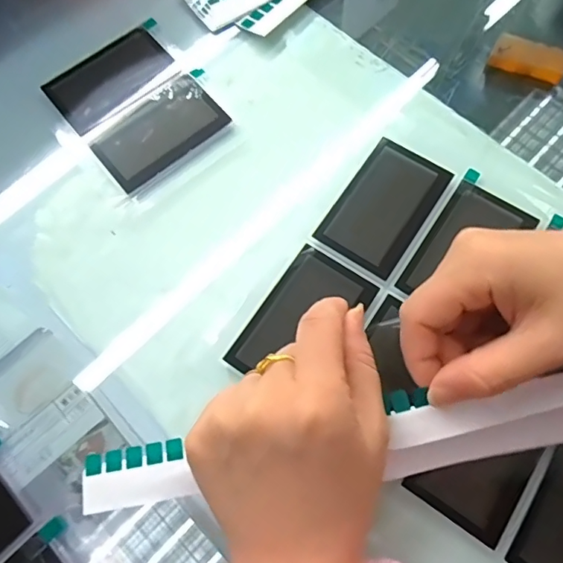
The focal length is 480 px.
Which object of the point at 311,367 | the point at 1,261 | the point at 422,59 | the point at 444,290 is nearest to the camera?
the point at 311,367

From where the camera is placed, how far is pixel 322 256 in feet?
0.951

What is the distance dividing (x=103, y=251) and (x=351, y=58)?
0.217 metres

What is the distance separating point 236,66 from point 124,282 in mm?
171

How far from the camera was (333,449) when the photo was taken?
0.177 m

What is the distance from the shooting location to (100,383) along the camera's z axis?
0.277 meters

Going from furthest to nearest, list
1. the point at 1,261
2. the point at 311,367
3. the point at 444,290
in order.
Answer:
1. the point at 1,261
2. the point at 444,290
3. the point at 311,367

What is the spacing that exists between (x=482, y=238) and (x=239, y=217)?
0.151 metres

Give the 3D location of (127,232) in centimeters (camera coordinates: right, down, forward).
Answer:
(-9.7, -3.1, 30.5)

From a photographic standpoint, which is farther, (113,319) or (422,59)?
(422,59)

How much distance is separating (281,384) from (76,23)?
327 millimetres

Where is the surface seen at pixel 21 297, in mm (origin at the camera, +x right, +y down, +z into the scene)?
(-159, 10, 297)

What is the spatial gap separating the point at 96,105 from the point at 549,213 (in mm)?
304

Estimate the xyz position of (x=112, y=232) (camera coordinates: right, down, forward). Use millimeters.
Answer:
(-107, -31, 307)

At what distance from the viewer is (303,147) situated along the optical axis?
32.4 cm

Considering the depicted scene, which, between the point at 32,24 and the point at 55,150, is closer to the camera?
the point at 55,150

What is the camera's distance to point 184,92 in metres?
0.334

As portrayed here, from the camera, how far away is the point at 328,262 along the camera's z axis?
28.9 cm

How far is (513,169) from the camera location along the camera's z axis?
30.8 cm

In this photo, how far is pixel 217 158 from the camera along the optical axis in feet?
1.055

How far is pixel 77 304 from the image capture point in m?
0.293

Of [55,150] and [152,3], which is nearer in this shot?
[55,150]

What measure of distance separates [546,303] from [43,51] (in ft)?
1.201
